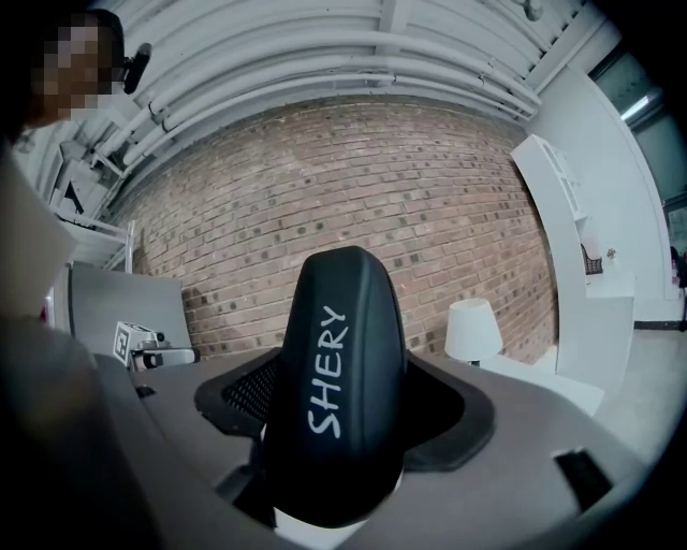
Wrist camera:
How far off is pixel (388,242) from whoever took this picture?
69.5 centimetres.
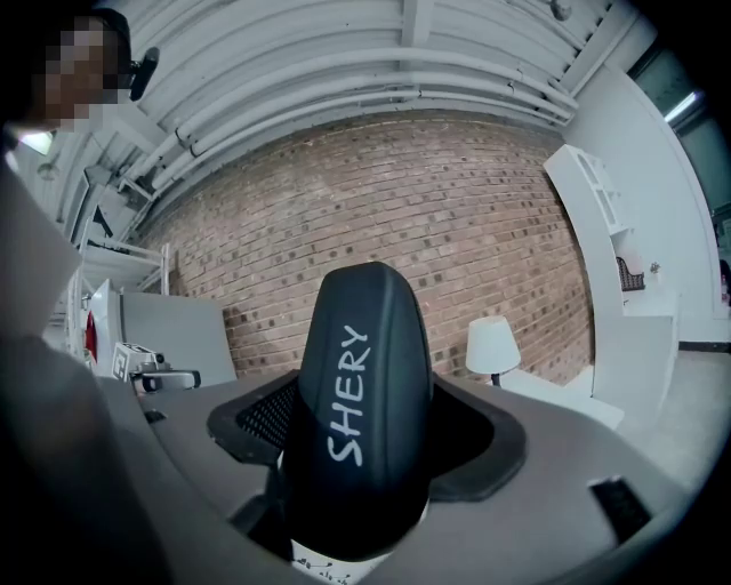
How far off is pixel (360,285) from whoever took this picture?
10.1 centimetres.
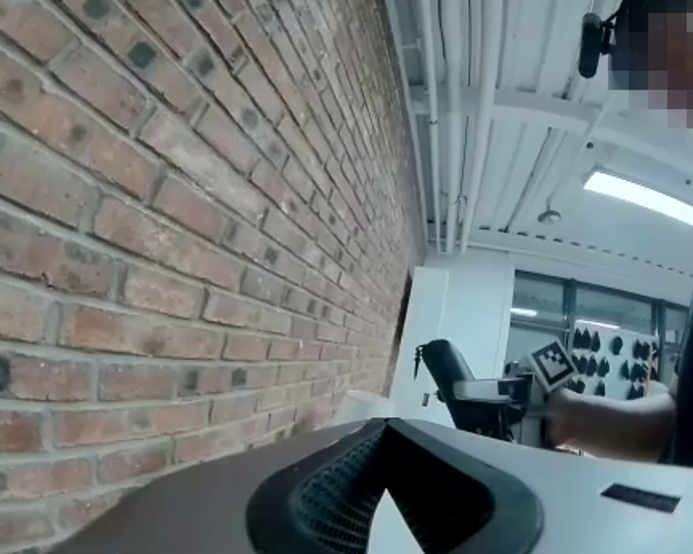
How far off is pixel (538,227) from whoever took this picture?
239.8 centimetres.
